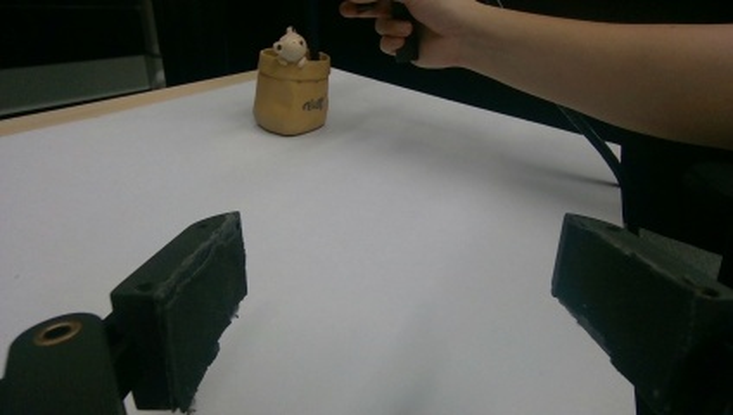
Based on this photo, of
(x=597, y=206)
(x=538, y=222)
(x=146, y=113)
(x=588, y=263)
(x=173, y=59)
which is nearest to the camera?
(x=588, y=263)

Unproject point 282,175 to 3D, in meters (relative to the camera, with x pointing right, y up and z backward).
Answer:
(-0.075, 0.029, -0.337)

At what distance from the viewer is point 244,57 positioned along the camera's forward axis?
159.6cm

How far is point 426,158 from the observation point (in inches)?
15.98

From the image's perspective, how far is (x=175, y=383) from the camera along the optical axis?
0.07 meters

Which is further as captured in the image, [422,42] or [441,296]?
[422,42]

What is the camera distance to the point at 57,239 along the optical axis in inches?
9.24

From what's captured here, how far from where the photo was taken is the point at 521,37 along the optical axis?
33.2 cm

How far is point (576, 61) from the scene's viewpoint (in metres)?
0.32

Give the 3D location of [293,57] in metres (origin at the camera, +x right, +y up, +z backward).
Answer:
(-0.071, 0.145, -0.361)

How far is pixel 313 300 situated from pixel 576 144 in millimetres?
442

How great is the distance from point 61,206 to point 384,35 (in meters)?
0.33

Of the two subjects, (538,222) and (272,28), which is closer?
(538,222)

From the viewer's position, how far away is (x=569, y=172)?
1.389ft

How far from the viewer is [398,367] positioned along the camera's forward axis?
0.19 meters

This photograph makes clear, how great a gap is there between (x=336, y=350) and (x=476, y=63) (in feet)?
0.96

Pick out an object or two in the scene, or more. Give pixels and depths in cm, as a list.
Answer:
- pouch (293,92): 38.4 cm

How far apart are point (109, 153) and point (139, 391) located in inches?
13.12
